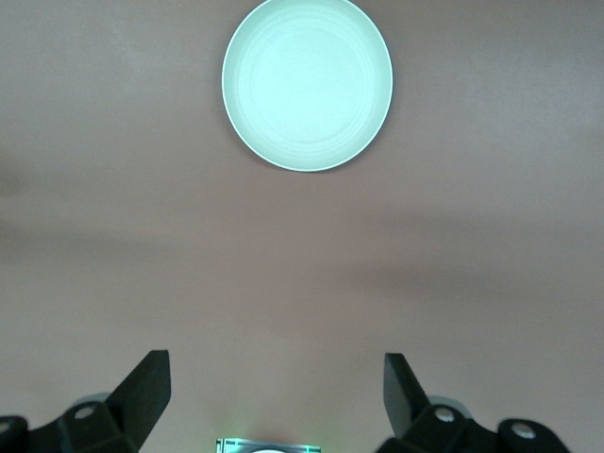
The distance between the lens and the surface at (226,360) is 24.6 in.
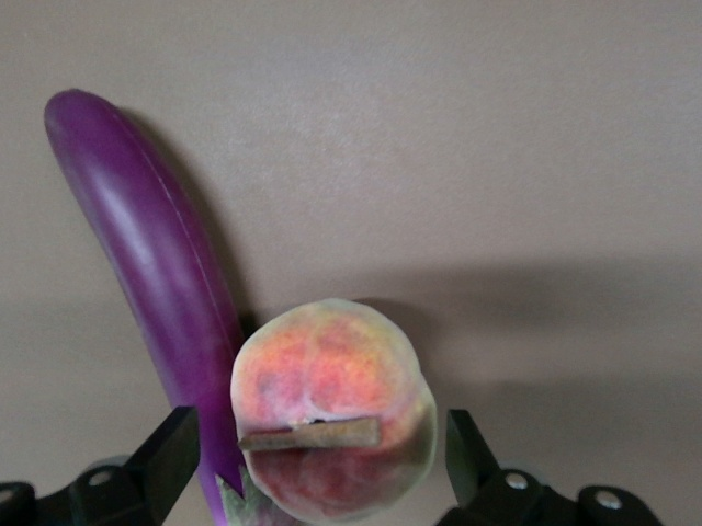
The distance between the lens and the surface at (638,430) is 7.3 in.
